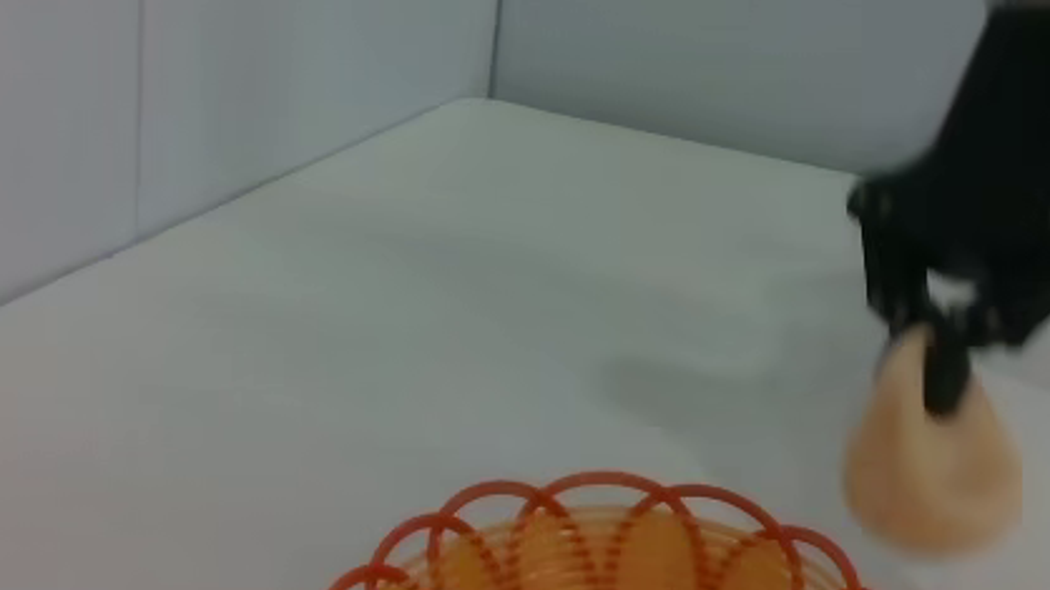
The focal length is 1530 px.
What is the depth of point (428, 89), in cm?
94.4
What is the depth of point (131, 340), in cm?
61.2
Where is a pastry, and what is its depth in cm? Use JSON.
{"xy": [940, 463], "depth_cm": 47.3}
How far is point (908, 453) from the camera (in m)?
0.471
